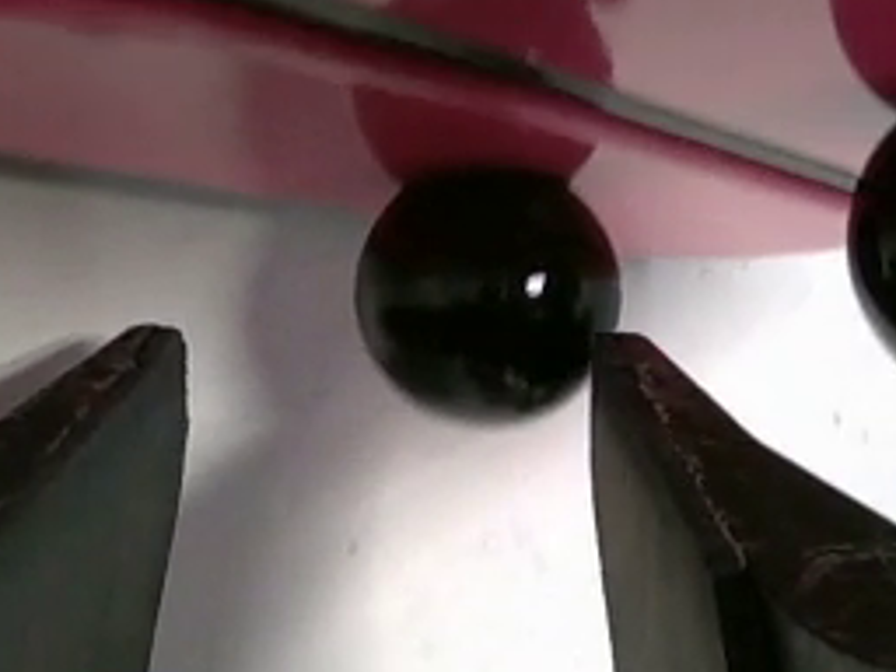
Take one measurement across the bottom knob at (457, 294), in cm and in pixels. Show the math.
Physical size ≈ 2.9 cm
Edge pixels: (355, 294), (617, 294)
Size in the image = 617 − 355 = 262 px
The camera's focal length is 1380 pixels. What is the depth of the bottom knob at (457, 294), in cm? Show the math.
Distance from the camera = focal length × physical size / size in the image = 1380 × 2.9 / 262 = 15.3 cm
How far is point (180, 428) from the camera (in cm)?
14.7
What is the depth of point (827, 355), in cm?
31.8
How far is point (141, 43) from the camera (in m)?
0.099
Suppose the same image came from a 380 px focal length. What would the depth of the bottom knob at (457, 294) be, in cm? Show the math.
Distance from the camera = focal length × physical size / size in the image = 380 × 2.9 / 262 = 4.2 cm
